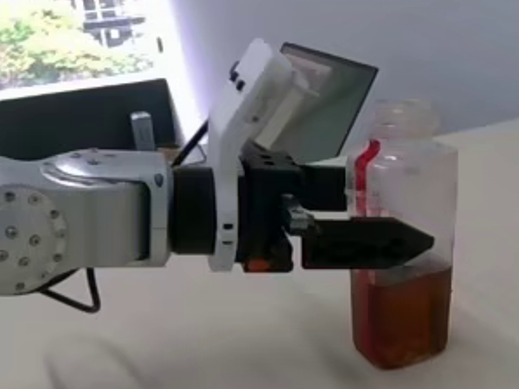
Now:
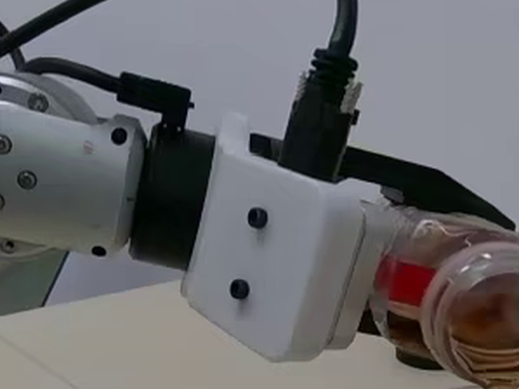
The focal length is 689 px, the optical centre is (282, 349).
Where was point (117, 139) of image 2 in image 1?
moved
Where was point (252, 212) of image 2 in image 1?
moved
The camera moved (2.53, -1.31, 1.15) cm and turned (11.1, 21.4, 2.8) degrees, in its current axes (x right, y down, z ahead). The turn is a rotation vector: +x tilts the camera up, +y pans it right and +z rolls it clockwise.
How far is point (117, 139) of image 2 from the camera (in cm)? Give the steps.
In image 1: it moved, so can't triangulate
Estimated depth ≈ 22.1 cm
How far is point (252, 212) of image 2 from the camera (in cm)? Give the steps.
In image 1: it moved, so can't triangulate
Estimated depth ≈ 19.3 cm
